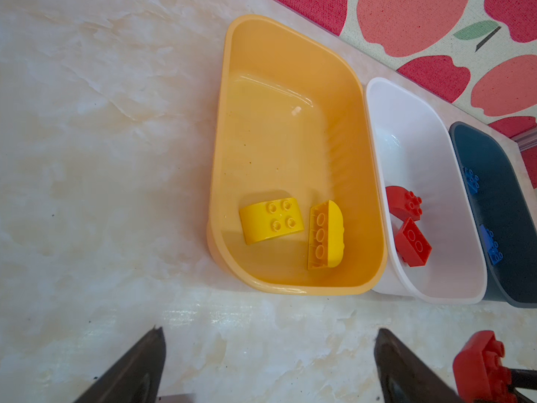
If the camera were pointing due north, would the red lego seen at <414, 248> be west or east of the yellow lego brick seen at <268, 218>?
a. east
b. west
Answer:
a
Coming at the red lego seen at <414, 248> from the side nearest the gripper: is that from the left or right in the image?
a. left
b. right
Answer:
a
